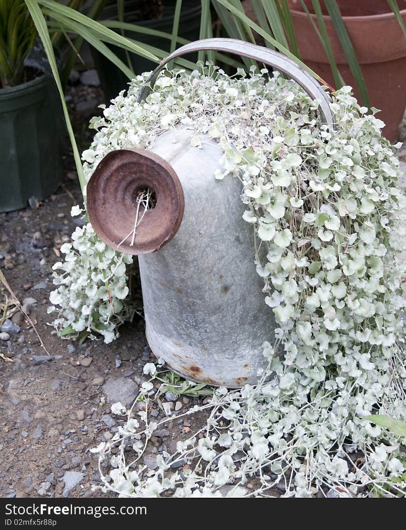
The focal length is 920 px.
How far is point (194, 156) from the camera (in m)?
0.956
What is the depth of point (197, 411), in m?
1.076
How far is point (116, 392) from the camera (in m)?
1.105
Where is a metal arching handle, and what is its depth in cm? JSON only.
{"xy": [256, 56], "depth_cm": 95.4}
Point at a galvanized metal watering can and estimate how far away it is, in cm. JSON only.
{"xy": [193, 242], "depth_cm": 96.2}
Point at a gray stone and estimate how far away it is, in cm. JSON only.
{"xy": [120, 390], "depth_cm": 110.7}
